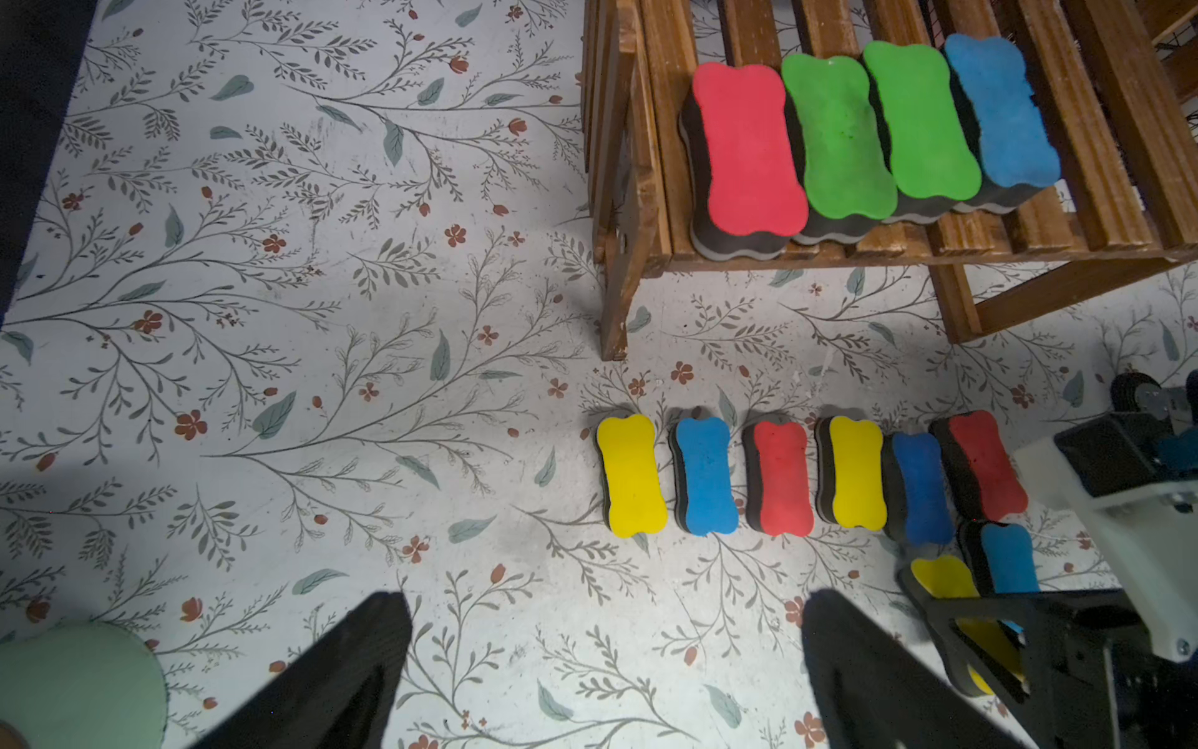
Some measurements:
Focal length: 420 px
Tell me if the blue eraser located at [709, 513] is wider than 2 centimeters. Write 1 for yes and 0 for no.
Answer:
1
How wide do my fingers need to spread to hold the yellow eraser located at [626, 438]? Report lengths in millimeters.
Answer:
My estimate is 34 millimeters.
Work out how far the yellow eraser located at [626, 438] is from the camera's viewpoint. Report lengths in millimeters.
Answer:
The depth is 277 millimeters.
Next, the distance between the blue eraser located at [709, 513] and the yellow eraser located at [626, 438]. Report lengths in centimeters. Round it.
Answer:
roughly 7 centimeters
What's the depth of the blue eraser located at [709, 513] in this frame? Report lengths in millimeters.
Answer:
I'd estimate 272 millimeters.
